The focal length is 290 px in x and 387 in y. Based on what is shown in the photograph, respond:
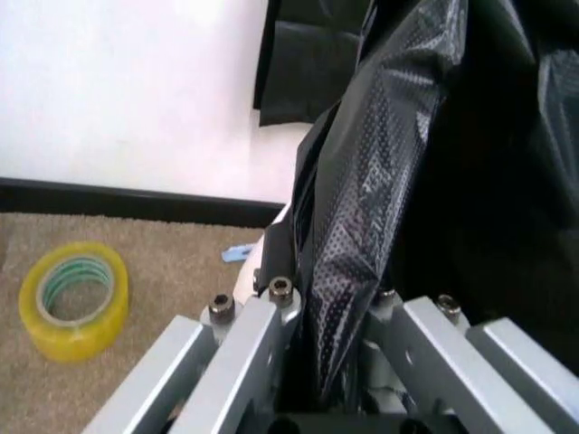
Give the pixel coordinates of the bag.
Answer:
(380, 181)

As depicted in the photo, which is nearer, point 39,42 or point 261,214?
point 39,42

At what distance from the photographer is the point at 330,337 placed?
0.274 feet

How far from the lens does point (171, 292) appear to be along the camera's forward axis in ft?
1.54

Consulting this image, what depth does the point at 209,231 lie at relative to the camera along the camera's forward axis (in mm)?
552

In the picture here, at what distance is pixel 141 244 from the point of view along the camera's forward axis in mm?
496

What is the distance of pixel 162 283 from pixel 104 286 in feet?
0.27

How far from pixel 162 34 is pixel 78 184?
0.780 ft

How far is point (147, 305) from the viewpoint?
44.9 centimetres

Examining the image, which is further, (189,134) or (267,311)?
(189,134)

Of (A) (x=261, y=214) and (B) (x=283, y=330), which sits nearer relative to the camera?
(B) (x=283, y=330)

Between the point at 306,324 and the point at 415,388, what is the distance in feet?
0.11

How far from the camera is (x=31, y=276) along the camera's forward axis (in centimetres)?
37.7

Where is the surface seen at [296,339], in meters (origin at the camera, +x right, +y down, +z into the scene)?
(0.003, 0.029, 0.093)

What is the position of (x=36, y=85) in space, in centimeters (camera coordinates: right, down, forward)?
(-31.9, -12.6, 36.8)

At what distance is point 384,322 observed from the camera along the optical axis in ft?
0.29

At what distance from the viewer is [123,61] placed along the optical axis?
1.234 ft

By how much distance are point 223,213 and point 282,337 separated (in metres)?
0.48
